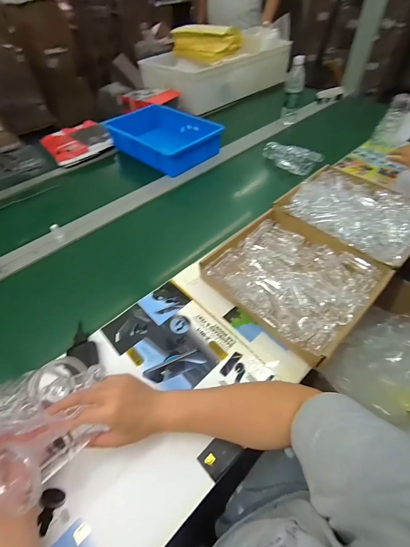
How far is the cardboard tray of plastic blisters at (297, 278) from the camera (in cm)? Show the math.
Edges: (232, 235), (352, 328)
Actual size ≈ 33.0 cm
Size in the image = sqrt((352 - 232)^2 + (328 - 235)^2) = 152 px
Focal length ≈ 260 px
Distance = focal length * actual size / size in the image = 260 * 33.0 / 152 = 56.4 cm
